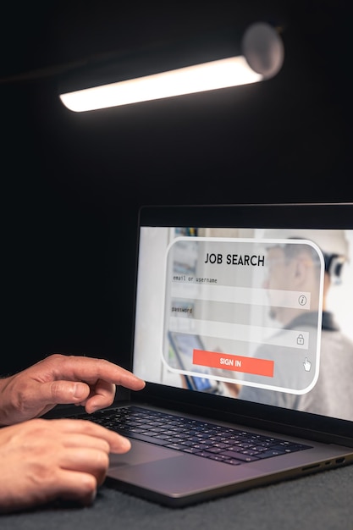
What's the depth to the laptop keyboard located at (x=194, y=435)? around 1.25 m
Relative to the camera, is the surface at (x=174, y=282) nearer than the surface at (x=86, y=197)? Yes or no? yes
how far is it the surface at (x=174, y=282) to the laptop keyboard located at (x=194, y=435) around 0.24 m
